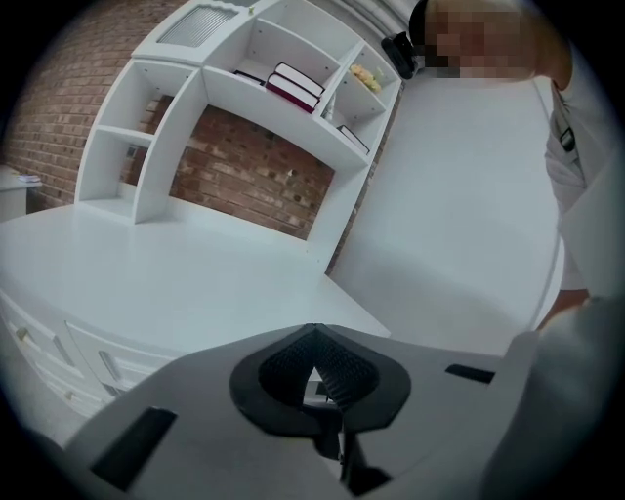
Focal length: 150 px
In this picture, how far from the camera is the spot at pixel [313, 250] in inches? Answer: 29
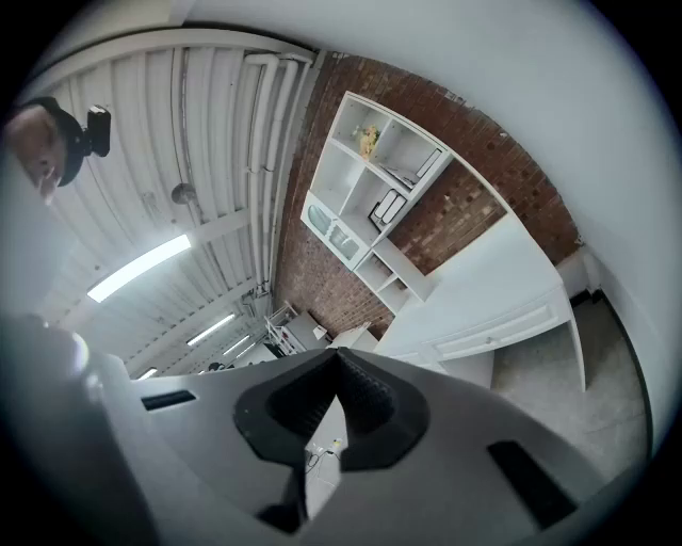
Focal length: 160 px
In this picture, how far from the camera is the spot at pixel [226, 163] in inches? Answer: 50
